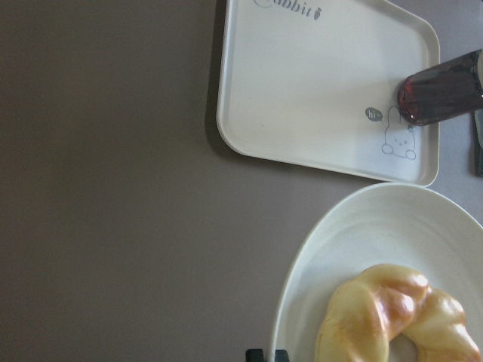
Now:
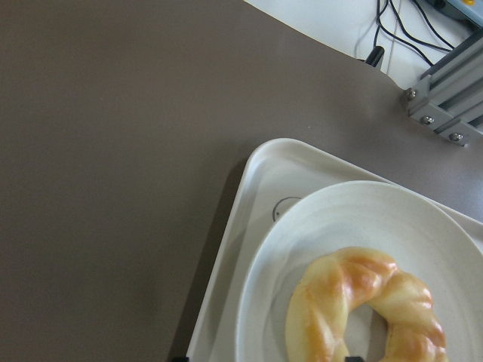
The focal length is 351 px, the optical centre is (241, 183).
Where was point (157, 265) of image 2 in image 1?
[192, 34]
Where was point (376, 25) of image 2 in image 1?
out of view
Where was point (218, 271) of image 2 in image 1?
[228, 37]
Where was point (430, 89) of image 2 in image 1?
out of view
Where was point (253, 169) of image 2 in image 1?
out of view
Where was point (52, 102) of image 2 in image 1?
out of view
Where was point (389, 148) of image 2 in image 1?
out of view
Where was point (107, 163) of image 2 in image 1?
out of view
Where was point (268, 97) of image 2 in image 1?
out of view
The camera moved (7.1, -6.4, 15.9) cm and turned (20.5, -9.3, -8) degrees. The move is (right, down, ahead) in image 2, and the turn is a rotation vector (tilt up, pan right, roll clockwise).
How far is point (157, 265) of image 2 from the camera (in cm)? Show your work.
In image 1: (192, 34)
Lens distortion: small
With the camera's turn undone = (192, 34) rotated by (-20.5, 9.3, 8) degrees = (262, 167)
Disparity in x = 262 - 157 = 105 px
Pixels from centre = 262 - 241 = 21 px
Depth = (focal length · move right - pixels from centre · move ahead) / disparity = (351 · 7.1 - 21 · 15.9) / 105 = (2492.1 - 333.9) / 105 = 2158.2 / 105 = 20.6 cm
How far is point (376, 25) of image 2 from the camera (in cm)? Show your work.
In image 1: out of view, so can't triangulate
Depth by eye ≈ 51.9 cm
